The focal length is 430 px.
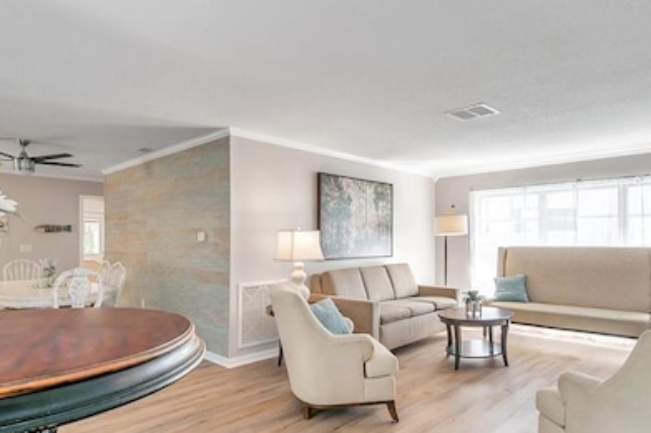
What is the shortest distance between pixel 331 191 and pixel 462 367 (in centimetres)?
243

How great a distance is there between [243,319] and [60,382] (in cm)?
360

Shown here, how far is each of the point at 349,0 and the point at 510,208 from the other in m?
5.09

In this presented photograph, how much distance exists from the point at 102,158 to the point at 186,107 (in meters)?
2.79

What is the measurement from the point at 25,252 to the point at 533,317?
7226 millimetres

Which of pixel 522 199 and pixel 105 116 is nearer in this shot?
pixel 105 116

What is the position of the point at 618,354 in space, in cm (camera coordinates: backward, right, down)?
(-459, 304, 144)

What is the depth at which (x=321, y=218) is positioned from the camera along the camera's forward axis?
514cm

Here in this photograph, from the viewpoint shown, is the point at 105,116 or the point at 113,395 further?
the point at 105,116

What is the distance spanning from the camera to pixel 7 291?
424 cm

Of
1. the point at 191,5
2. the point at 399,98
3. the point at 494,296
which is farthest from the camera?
the point at 494,296

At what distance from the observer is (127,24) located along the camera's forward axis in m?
2.22

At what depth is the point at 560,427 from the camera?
2.13 metres

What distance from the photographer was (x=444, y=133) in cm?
461

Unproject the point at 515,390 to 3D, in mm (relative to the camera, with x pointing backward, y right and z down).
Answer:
(-3514, 1528, 1417)

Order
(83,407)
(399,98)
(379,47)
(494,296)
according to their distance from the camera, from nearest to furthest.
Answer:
(83,407)
(379,47)
(399,98)
(494,296)

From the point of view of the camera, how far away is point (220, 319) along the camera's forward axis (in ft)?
14.0

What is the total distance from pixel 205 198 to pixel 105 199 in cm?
278

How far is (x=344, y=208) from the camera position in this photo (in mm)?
5457

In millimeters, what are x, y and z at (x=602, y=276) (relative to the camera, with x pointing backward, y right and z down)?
(-5207, 3226, 713)

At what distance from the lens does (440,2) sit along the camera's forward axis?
2.11m

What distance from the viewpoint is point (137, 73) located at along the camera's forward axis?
288 cm

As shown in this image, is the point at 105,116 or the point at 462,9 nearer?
the point at 462,9
